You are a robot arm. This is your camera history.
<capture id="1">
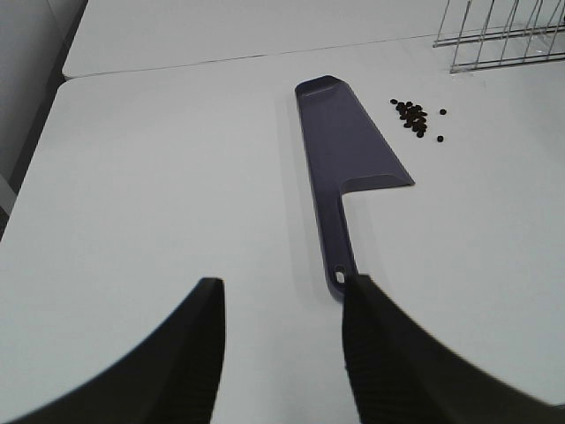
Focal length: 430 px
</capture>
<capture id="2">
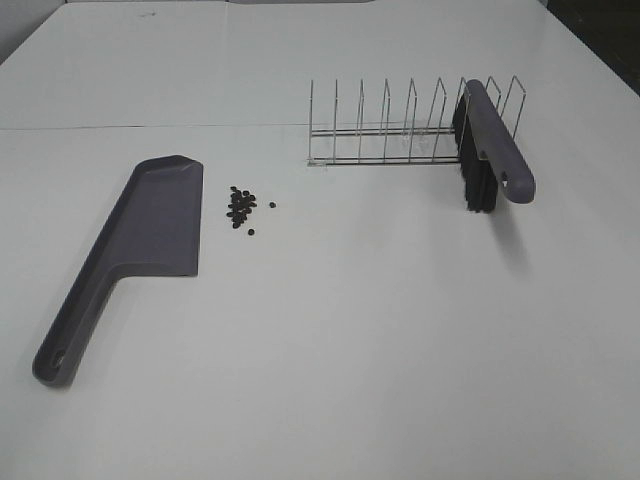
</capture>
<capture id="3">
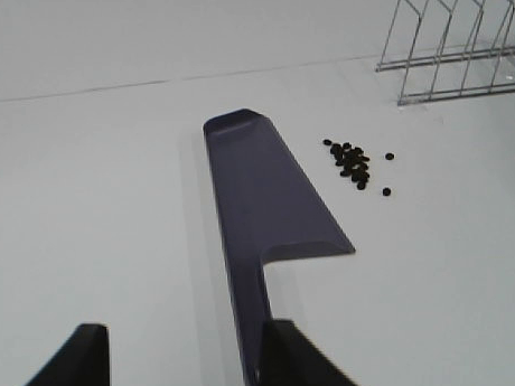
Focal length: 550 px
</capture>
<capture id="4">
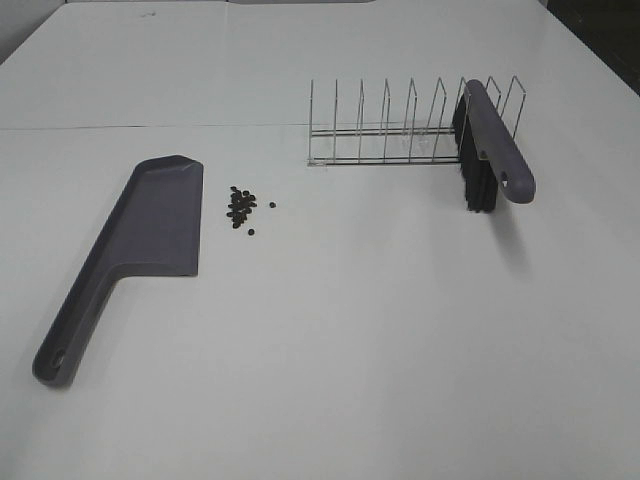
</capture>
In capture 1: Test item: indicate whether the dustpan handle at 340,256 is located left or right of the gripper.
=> right
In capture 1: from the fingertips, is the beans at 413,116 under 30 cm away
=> no
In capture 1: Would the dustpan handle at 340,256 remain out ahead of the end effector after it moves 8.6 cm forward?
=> yes
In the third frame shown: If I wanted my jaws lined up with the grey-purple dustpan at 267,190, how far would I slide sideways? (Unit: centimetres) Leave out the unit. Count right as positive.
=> 7.1
